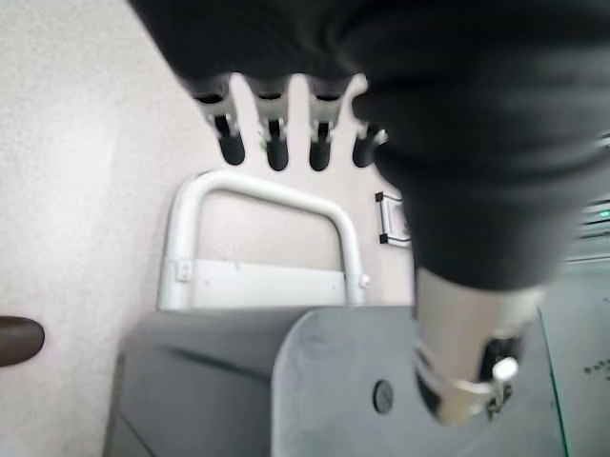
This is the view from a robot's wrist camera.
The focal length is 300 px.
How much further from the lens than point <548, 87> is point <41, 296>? 391 millimetres
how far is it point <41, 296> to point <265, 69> 538 millimetres
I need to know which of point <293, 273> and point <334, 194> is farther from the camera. point <334, 194>
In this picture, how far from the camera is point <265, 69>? 80 millimetres
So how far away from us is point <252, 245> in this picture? 699 millimetres
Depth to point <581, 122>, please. 49 millimetres
